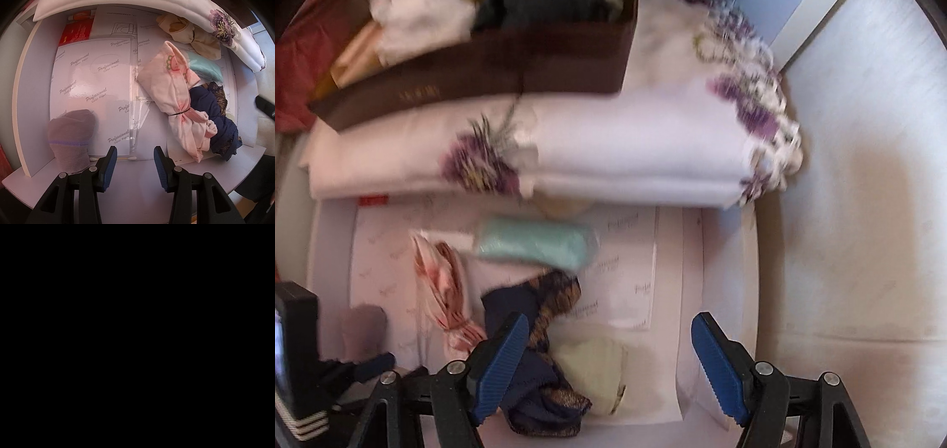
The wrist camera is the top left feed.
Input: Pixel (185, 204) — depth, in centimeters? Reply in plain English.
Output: From where the picture was taken, pixel (185, 204) is about 4.0 cm away.
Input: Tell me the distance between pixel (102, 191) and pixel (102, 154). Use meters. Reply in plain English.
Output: The actual distance between pixel (102, 191) and pixel (102, 154) is close to 0.118 m.
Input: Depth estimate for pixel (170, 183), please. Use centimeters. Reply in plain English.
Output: The distance from the camera to pixel (170, 183) is 6.3 cm.
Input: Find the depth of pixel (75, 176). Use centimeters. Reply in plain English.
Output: The range from the camera to pixel (75, 176) is 6.7 cm.
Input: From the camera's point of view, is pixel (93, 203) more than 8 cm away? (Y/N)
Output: N.
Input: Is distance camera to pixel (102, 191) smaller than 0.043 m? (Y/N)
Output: N.
